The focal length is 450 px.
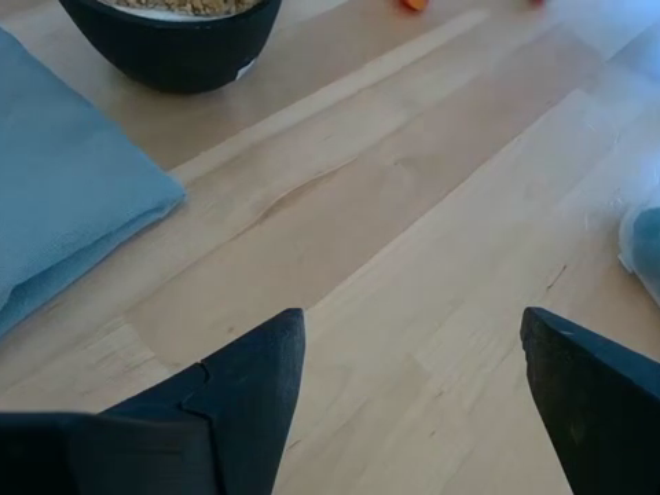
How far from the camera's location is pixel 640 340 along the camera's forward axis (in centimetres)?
24.0

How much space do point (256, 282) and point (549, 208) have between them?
185 mm

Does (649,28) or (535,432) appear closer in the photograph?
(535,432)

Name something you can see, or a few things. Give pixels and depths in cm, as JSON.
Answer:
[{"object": "pot", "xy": [172, 33], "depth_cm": 19.0}]

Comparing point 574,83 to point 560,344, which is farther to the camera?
point 574,83

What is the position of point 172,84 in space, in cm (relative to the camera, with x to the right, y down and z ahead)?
(-7.8, -8.1, 22.7)

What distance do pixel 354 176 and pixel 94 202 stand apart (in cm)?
12.6

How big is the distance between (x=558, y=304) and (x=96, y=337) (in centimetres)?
22.9

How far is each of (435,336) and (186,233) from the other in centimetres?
13.0

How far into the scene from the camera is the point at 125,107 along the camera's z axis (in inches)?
9.30

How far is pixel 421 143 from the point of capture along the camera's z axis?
268 mm

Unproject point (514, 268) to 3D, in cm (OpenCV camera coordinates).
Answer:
(10.4, 1.2, 24.4)

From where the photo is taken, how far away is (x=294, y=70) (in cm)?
27.2

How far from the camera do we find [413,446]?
7.59 inches

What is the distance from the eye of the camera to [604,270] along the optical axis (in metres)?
0.256

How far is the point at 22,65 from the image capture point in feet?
0.699

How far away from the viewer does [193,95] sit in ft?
0.815
